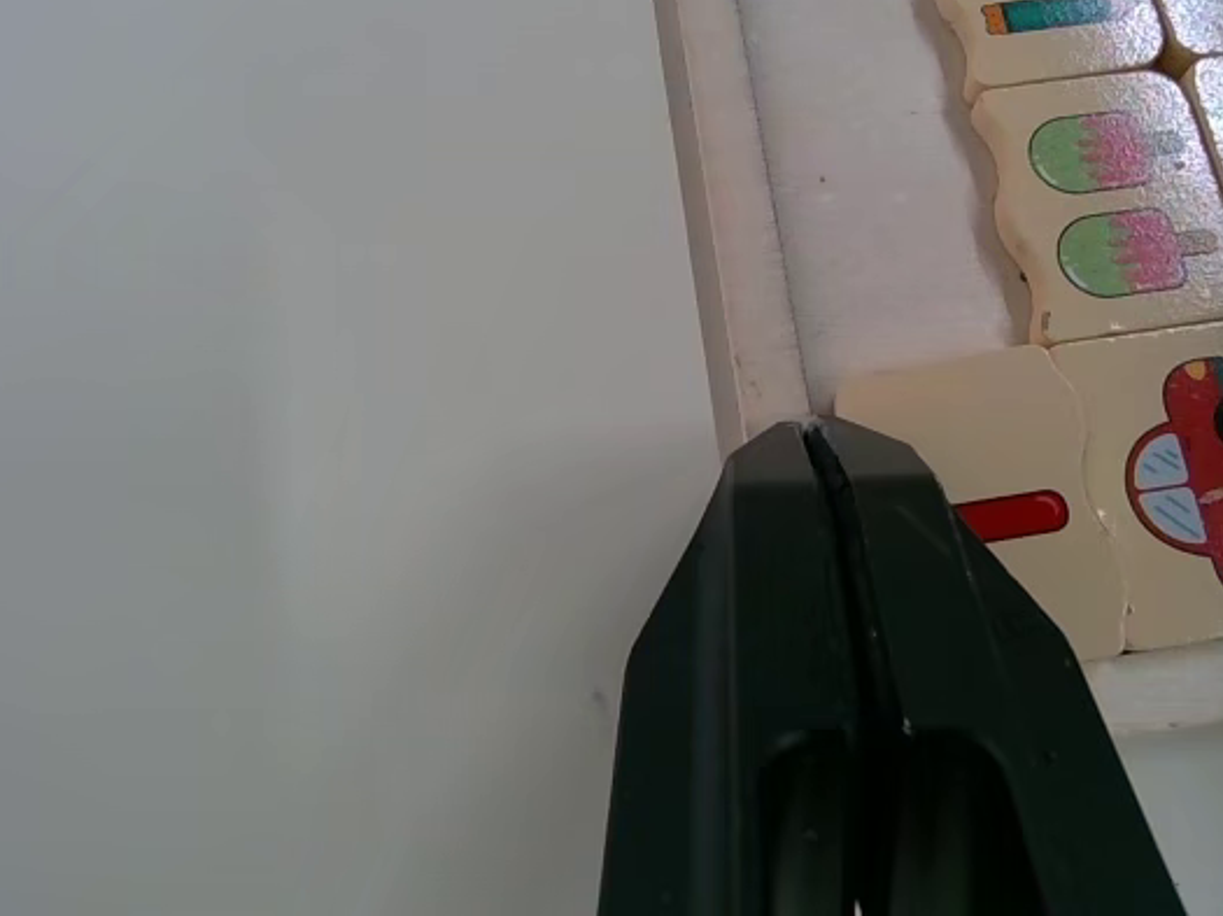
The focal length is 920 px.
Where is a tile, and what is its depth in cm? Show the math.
Location: (1110, 210)
Endpoints: (1000, 228), (1214, 179)
Size in the image = √((1214 - 1000)² + (228 - 179)²) = 220 px
True size ≈ 2.9 cm
Distance from the camera = focal length · true size / size in the image = 920 · 2.9 / 220 = 12.1 cm
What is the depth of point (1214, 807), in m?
0.10
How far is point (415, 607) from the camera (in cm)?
10.7
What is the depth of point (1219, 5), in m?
0.12
